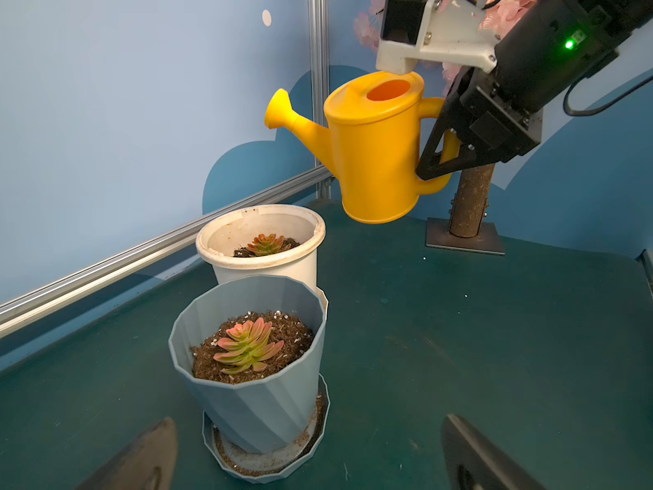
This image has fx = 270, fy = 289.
(1) The yellow watering can at (372,148) closer than the blue pot at (257,407)?
A) Yes
B) No
Solution: B
(2) Is the camera closer to pixel (456,449) than to pixel (359,342)?
A) No
B) Yes
Solution: B
(3) Checking: how far is pixel (178,296) from my camera right now?
A) 316 mm
B) 459 mm
Solution: B
(4) camera-to-pixel (398,239) minus camera-to-pixel (56,65)?
A) 263 mm
B) 450 mm
C) 90 mm
D) 154 mm
Solution: A
(5) Estimate, in the real 3D scene, the distance from the white pot at (317,229) to the blue pot at (257,407).
A) 199 mm
B) 358 mm
Solution: A
(6) Can you tell how far the white pot at (317,229) is from the camera?
A) 697 mm
B) 1434 mm
C) 339 mm
D) 2952 mm
Solution: C
